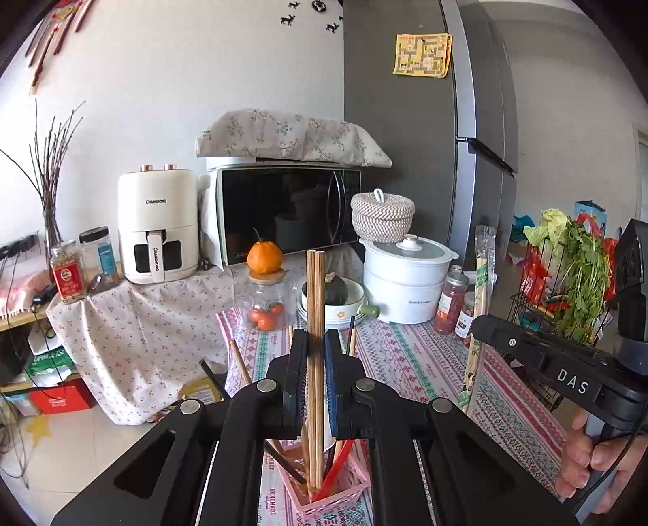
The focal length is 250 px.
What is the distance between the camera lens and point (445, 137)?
64.5cm

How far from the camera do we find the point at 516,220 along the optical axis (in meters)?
2.10

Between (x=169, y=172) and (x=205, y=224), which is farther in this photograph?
(x=205, y=224)

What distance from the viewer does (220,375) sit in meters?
0.69

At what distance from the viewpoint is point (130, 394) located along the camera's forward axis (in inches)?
18.36

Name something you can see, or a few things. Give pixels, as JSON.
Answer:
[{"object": "pink basket", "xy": [324, 495]}]

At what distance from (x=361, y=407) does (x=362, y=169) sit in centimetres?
105.0

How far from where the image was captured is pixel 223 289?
2.182ft

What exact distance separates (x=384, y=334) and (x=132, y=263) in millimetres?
660

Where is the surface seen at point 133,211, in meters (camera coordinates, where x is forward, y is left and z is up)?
(0.475, 0.450, 0.151)

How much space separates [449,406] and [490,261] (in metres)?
0.15

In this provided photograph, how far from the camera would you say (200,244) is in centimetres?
66.8

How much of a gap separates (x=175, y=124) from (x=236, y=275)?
1.930 ft

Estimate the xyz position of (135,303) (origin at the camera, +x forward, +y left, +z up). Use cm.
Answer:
(51.8, 47.1, -7.8)

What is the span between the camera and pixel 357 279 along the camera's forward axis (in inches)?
35.42

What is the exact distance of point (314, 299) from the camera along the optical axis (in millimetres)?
129

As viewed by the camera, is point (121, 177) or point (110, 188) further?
point (110, 188)

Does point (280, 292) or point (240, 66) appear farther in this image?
point (240, 66)
